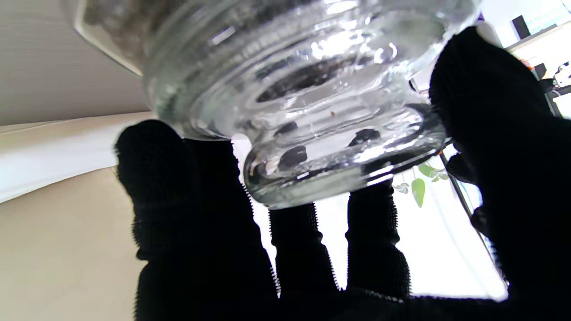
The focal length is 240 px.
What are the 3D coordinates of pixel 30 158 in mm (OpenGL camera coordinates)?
(-292, -1, -268)

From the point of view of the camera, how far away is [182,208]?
0.072m

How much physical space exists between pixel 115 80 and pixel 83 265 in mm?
214

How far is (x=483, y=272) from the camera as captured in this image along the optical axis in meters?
0.731

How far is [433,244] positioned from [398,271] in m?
0.668

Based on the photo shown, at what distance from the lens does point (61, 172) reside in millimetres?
280

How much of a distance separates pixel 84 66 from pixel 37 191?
168 millimetres

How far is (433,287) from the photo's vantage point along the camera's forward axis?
0.586 m

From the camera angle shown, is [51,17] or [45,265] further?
[45,265]

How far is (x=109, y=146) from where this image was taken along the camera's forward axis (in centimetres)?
31.3

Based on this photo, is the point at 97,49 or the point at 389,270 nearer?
the point at 389,270

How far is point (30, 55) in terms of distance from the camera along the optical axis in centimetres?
19.2

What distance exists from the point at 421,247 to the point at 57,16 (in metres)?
0.754

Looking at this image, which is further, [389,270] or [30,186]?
[30,186]

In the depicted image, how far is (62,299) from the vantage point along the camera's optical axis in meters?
0.257

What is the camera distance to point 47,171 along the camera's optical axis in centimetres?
27.3

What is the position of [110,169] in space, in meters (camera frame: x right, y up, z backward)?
(-0.239, -0.014, -0.320)
